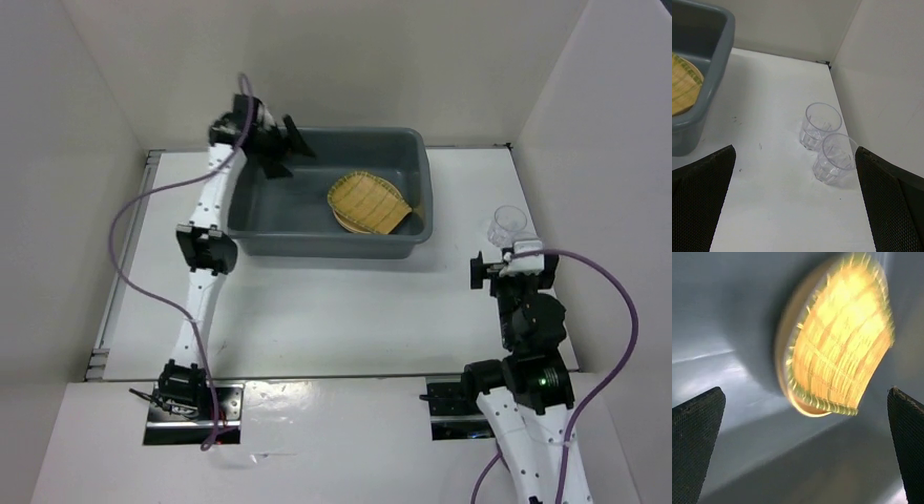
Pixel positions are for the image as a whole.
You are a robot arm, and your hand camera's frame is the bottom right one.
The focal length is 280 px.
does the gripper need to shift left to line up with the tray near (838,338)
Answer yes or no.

no

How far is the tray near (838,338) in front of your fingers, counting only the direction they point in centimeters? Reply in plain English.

16.1 centimetres more.

